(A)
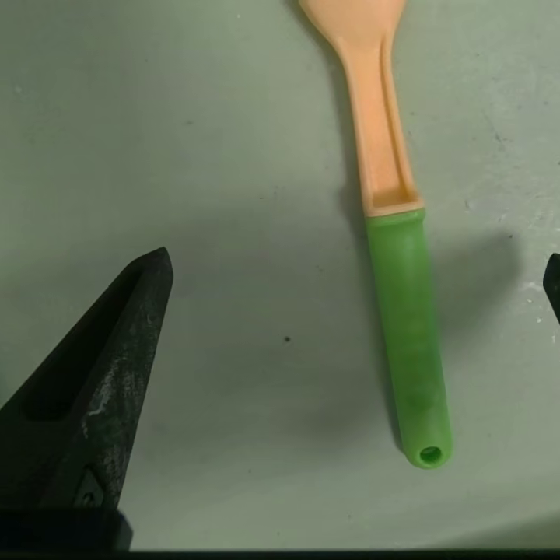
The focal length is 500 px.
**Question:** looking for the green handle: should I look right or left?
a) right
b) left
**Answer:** a

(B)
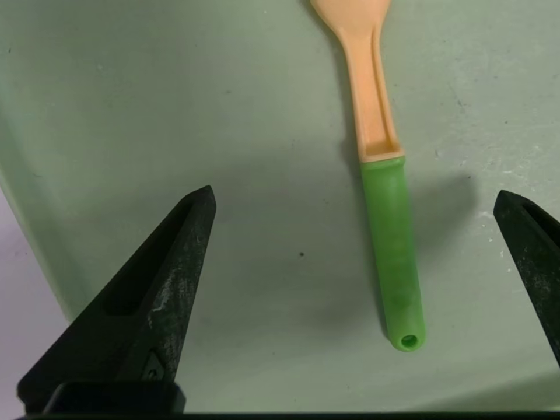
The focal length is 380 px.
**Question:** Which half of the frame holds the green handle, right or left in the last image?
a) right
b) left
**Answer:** a

